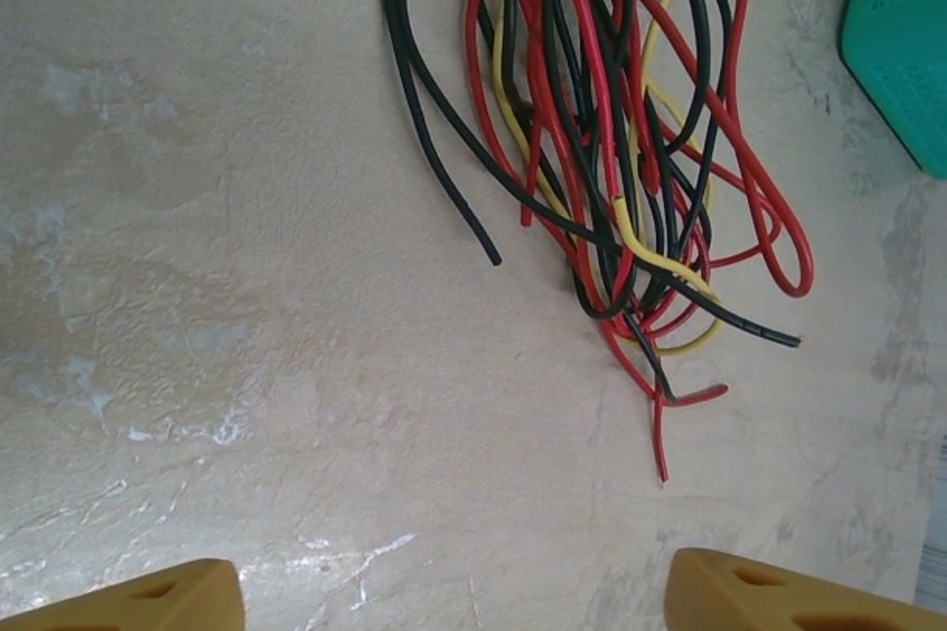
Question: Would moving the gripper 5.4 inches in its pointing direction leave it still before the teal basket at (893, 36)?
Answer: yep

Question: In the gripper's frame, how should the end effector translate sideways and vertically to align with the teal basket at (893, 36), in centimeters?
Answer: right 22.6, then up 8.5

